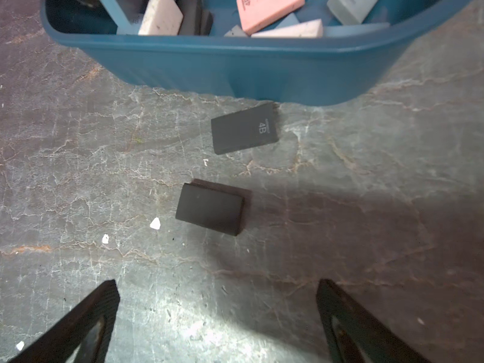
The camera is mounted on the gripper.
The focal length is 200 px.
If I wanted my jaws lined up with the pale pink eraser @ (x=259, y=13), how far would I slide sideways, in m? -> Right 0.030 m.
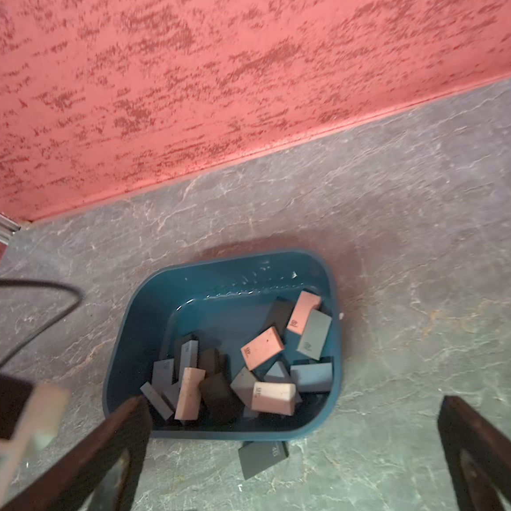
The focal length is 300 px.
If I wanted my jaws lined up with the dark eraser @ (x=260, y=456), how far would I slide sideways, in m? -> Left 0.031 m.
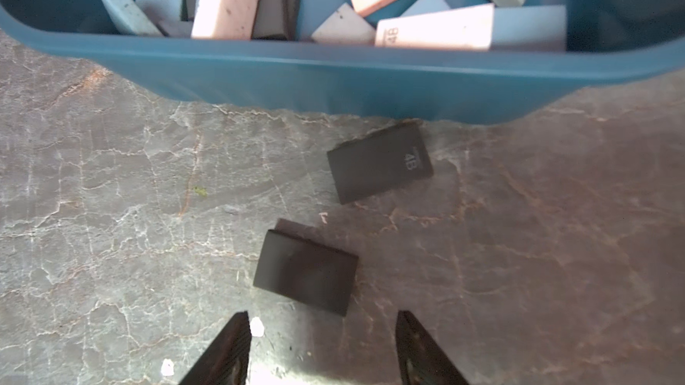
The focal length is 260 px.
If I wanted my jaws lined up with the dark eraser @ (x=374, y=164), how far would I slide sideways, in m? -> Right 0.023 m.
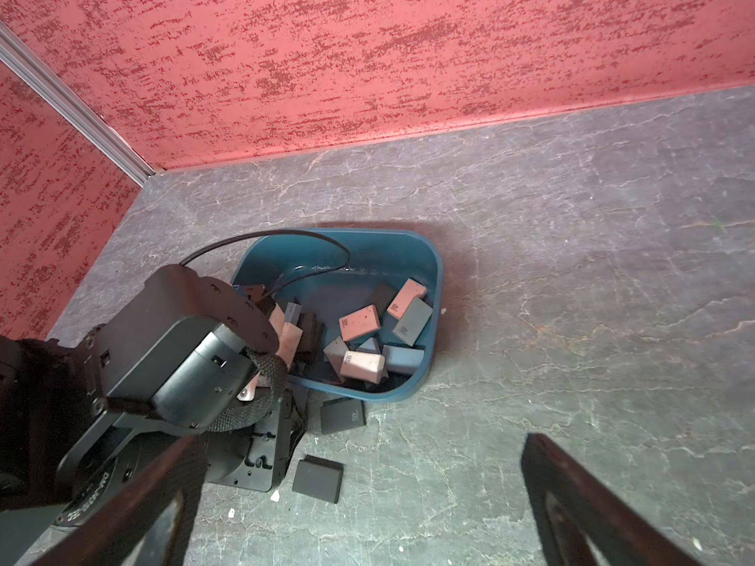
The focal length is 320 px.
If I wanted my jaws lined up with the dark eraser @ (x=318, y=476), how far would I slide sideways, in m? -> Left 0.043 m.
